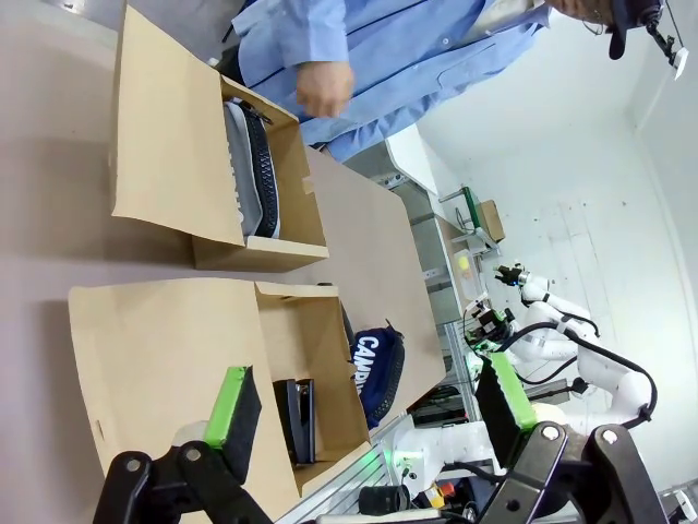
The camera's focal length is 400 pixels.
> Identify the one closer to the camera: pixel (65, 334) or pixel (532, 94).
Pixel (65, 334)
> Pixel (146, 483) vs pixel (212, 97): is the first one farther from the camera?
No
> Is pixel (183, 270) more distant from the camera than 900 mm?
No
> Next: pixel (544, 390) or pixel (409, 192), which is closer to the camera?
Pixel (544, 390)
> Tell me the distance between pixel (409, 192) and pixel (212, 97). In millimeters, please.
About 2323 mm
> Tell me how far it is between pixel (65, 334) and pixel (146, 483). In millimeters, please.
About 292 mm
